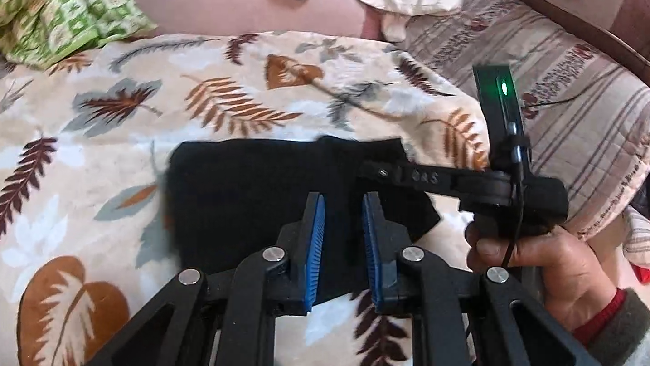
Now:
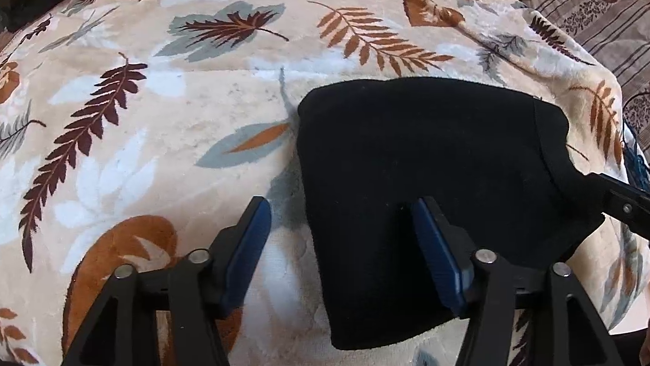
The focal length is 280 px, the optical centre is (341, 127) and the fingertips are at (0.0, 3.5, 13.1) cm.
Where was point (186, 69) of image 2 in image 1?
[84, 144]
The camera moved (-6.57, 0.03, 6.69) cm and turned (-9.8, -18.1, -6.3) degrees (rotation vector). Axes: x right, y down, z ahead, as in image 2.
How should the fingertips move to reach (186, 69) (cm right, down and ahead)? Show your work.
In image 1: (84, 144)
Lens distortion: too large to triangulate
Depth: about 23.2 cm
Right of the camera: about -14.7 cm
Down from the camera: about -5.5 cm
From the fingertips = (right, down, depth) - fingertips = (-14.7, -5.5, 23.2) - (0.0, 3.5, 13.1) = (-14.7, -9.0, 10.1) cm
Between the fingers? no
